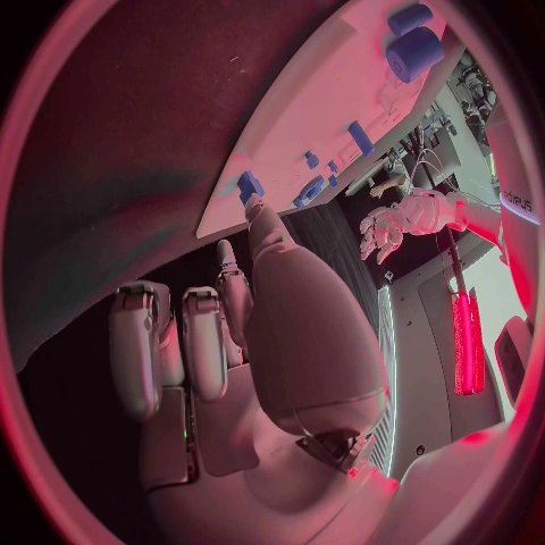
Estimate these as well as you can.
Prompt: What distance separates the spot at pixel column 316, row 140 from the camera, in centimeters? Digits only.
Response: 13.3

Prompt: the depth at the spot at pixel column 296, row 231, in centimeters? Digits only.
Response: 101.1

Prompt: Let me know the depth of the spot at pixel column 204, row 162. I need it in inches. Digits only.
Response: 4.1

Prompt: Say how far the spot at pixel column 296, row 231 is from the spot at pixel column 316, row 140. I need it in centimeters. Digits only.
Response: 89.7

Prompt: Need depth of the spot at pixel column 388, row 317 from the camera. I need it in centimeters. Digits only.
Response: 187.1

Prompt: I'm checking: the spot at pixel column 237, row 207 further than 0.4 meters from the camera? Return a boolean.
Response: false

